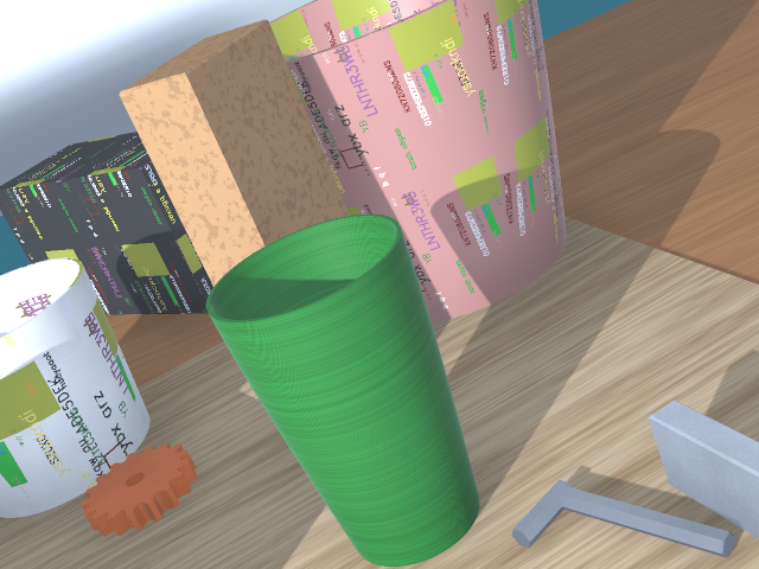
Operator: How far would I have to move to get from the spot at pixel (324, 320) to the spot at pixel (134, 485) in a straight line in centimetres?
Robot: ~18 cm.
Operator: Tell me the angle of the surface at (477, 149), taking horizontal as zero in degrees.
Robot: ~80 deg.
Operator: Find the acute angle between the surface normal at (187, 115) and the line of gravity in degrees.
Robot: ~90 deg.
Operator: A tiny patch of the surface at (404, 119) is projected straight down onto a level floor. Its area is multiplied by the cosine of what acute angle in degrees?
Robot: ~81 deg.
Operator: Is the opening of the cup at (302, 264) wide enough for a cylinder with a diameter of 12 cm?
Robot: No.
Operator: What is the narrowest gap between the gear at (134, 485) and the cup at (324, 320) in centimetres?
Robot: ~9 cm.
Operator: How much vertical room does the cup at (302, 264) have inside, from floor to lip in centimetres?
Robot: ~10 cm.
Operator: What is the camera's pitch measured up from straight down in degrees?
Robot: ~67 deg.
